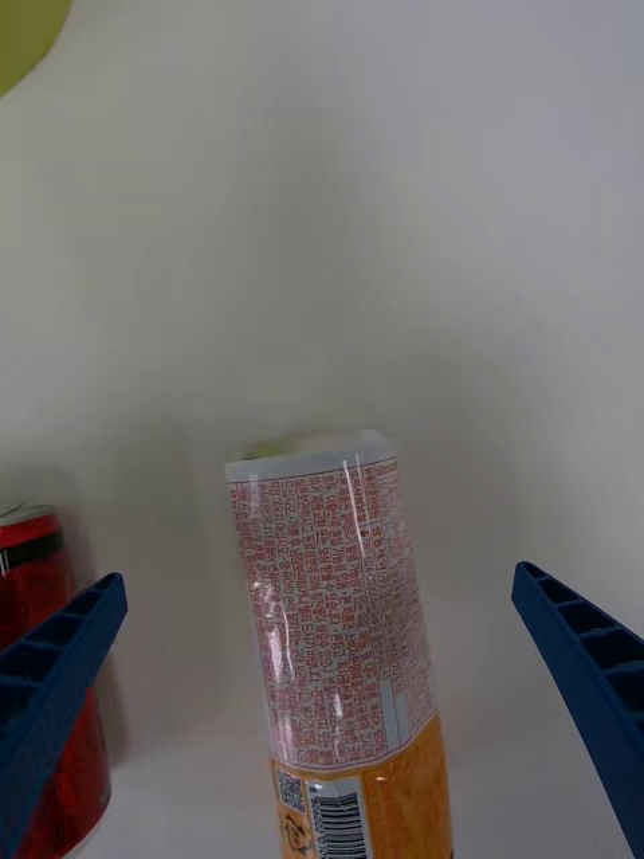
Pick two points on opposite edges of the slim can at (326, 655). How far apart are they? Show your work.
True size: about 4.9 cm
Endpoints: (262, 665), (427, 641)
Size in the image = sqrt((427 - 262)^2 + (665 - 641)^2) = 167 px
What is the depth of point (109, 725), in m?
0.193
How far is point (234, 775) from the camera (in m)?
0.191
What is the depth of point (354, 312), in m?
0.188
